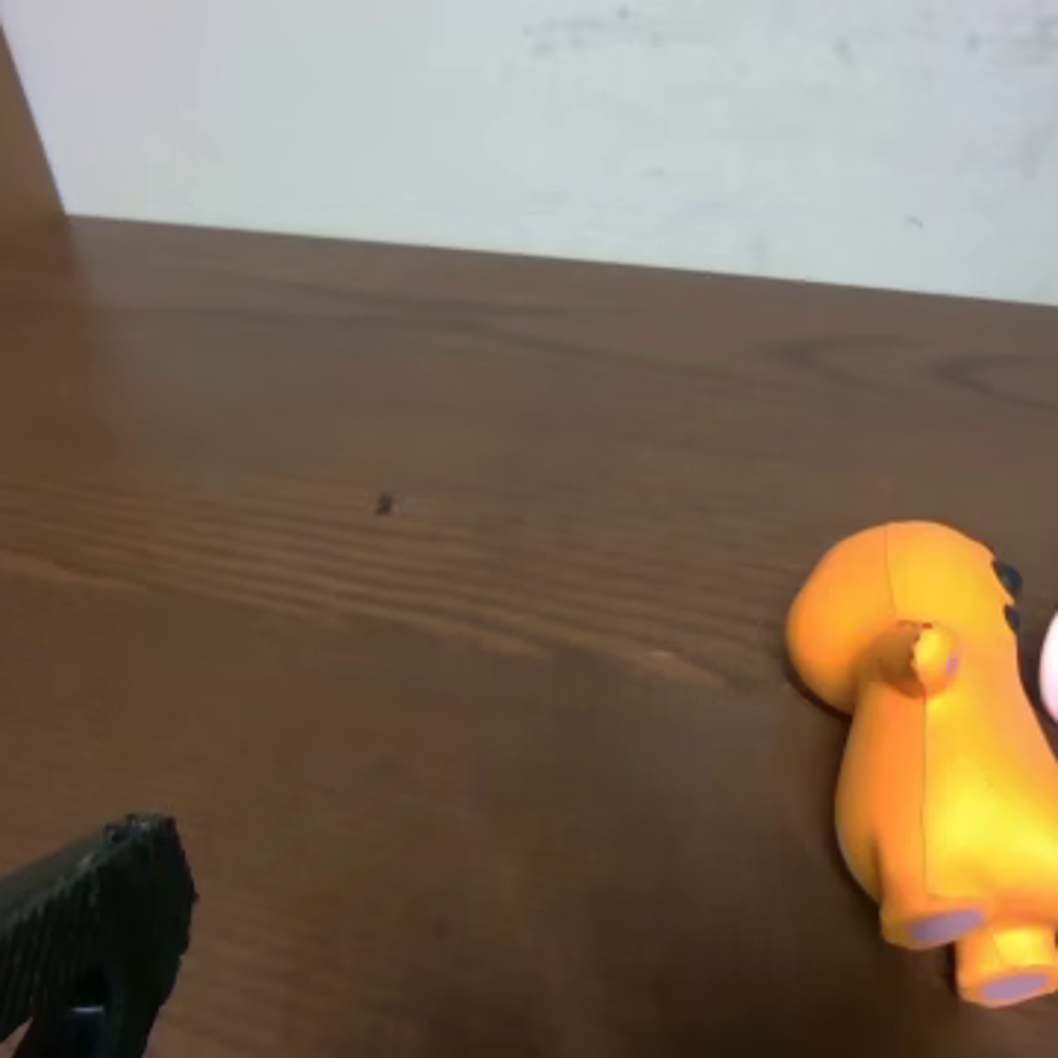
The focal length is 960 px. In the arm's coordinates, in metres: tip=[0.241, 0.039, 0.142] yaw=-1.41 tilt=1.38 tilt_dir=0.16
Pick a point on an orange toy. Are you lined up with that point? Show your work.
Orange toy: pixel (974, 833)
Going straight down, the gripper lands: below the image
Error right in the image ≈ 0.085 m
Error up in the image ≈ 0.080 m
Image right, in the arm's axes = (cos(yaw), sin(yaw)) = (cos(-1.41), sin(-1.41)) = (0.160, -0.987)
Image up, in the arm's axes = (-sin(yaw), cos(yaw)) = (0.987, 0.160)
Move = error right * image right + error up * image up = 0.085 * (0.160, -0.987) + 0.080 * (0.987, 0.160) = (0.093, -0.071) m
Target = tip + move = (0.241, 0.039) + (0.093, -0.071) = (0.334, -0.032) m
Length of the move = sqrt(0.093^2 + (-0.071)^2) = 0.117 m
Lined up (within 0.02 m)? 0.117 >= 0.02, so no
